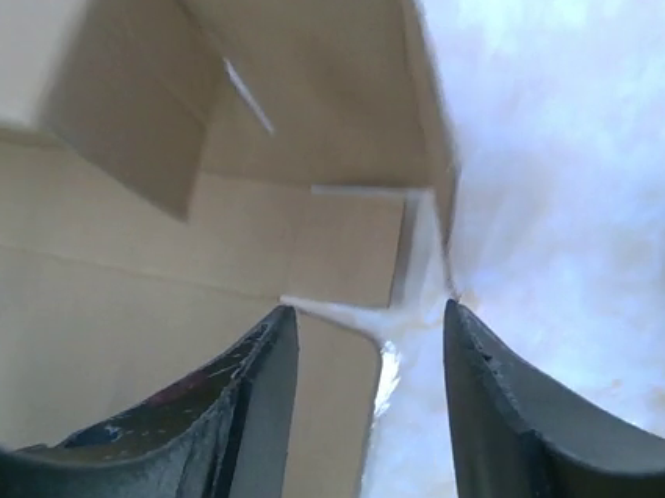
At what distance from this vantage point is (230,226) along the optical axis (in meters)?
0.33

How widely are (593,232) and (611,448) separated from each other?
9.44 inches

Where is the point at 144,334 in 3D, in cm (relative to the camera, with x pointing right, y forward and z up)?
(-9.5, 32.4, -4.3)

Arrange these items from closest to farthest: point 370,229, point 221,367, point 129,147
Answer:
point 221,367 → point 129,147 → point 370,229

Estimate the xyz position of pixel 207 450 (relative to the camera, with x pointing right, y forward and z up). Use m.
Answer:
(-0.014, 0.071, -0.023)

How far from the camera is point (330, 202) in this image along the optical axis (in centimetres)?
31.7

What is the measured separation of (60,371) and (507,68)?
11.04 inches

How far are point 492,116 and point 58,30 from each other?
21.9 centimetres

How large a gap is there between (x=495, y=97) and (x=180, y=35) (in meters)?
0.18

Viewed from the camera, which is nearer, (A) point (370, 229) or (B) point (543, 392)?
(B) point (543, 392)

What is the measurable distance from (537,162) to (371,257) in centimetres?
9.6

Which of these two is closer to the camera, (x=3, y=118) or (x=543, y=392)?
(x=543, y=392)

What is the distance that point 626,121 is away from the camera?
0.29 metres

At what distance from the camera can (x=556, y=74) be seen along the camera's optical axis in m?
0.30

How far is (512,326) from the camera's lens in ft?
0.94

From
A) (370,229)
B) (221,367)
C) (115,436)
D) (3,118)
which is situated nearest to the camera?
(115,436)

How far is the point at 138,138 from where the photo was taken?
16.8 cm

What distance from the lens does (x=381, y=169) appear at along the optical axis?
286mm

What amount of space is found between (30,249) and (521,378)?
31.9cm

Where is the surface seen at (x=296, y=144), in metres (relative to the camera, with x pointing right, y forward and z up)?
(-0.015, 0.269, 0.046)

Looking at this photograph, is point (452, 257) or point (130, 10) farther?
point (452, 257)

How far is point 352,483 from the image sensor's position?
0.29 meters

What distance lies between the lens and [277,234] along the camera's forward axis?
31.9 centimetres
